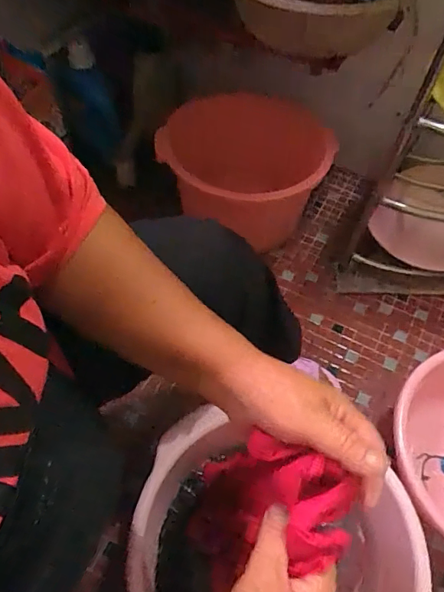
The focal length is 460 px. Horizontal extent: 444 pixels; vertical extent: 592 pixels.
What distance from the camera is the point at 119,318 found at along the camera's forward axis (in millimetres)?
369

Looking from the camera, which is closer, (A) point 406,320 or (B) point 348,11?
(B) point 348,11

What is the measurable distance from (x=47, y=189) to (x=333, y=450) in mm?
262

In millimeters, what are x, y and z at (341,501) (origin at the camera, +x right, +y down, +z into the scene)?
(81, 140, 310)

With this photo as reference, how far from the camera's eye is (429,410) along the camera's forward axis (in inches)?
34.48

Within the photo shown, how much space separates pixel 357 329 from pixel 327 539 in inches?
27.64

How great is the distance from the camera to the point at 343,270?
104.5 centimetres

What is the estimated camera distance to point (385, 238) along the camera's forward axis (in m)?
1.021

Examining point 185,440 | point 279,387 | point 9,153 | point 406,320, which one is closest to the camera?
point 9,153

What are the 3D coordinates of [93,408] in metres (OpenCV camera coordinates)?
(-0.238, 0.207, 0.840)

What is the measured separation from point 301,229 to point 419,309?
0.323 m

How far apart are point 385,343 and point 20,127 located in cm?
84.6

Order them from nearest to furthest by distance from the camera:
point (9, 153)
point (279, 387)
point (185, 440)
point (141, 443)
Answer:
point (9, 153)
point (279, 387)
point (185, 440)
point (141, 443)

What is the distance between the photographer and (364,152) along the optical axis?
1113 mm

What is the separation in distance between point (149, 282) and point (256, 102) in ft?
2.712

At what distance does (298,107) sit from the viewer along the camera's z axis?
1.041 m

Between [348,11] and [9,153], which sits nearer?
[9,153]

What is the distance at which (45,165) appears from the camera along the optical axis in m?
0.304

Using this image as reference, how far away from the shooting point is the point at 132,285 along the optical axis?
362 millimetres

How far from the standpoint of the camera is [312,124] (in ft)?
3.428

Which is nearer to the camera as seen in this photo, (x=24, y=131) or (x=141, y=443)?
(x=24, y=131)

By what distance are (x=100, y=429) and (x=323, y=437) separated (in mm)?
611

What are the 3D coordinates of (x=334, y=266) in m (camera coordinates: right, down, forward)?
(0.261, -0.068, 1.053)
